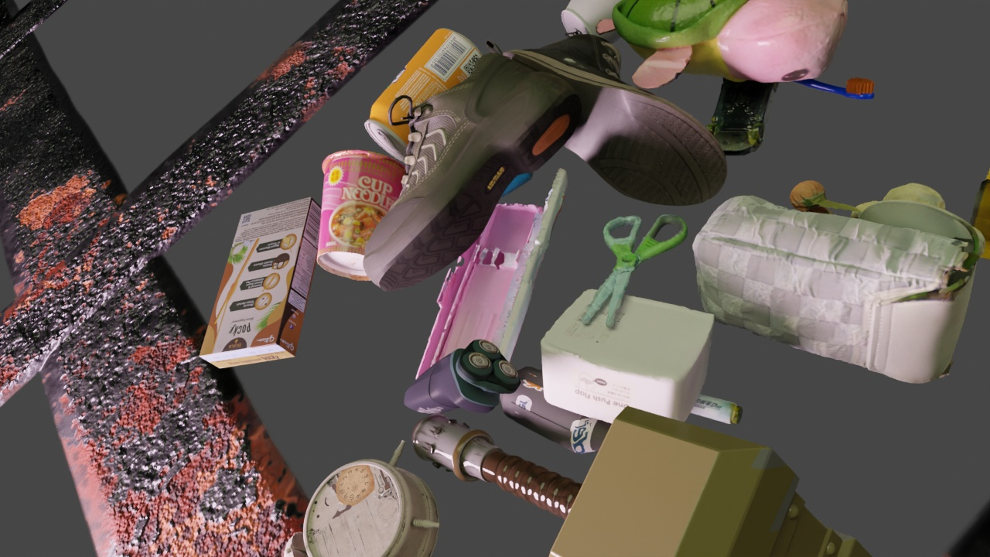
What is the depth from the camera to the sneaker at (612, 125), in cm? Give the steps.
Edge pixels: (529, 48), (702, 202)
Actual size parallel to the image plane ≈ 21.6 cm
Apparent size = √((702 - 529)² + (202 - 48)²) = 232 px
Focal length ≈ 710 px
Distance = focal length · actual size / apparent size = 710 · 21.6 / 232 = 66.1 cm
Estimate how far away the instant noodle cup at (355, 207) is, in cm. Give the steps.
Edge pixels: (366, 150), (341, 277)
Actual size parallel to the image plane ≈ 13.3 cm
Apparent size = √((366 - 341)² + (277 - 150)²) = 129 px
Distance = focal length · actual size / apparent size = 710 · 13.3 / 129 = 73.2 cm
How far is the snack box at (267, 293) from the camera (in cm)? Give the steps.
Edge pixels: (289, 202), (245, 364)
Actual size parallel to the image plane ≈ 18.6 cm
Apparent size = √((289 - 245)² + (364 - 202)²) = 168 px
Distance = focal length · actual size / apparent size = 710 · 18.6 / 168 = 78.6 cm
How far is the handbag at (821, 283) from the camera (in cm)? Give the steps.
Edge pixels: (691, 246), (984, 246)
Actual size parallel to the image plane ≈ 20.4 cm
Apparent size = 984 - 691 = 293 px
Distance = focal length · actual size / apparent size = 710 · 20.4 / 293 = 49.4 cm
